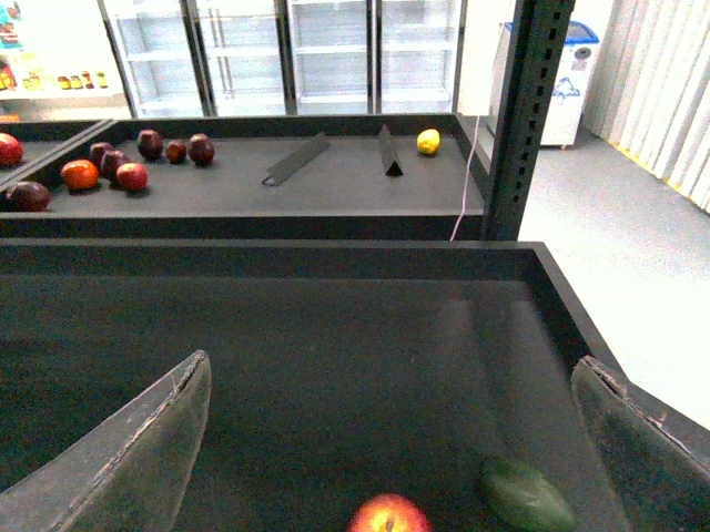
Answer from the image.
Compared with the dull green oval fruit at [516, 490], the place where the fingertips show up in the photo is higher.
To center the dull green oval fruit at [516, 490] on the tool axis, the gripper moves 148 mm right and 328 mm down.
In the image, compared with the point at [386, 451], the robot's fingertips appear higher.
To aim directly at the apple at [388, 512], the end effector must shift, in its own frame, down.
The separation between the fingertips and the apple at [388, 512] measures 364 mm.
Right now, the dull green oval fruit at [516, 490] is 405 mm from the gripper tips.
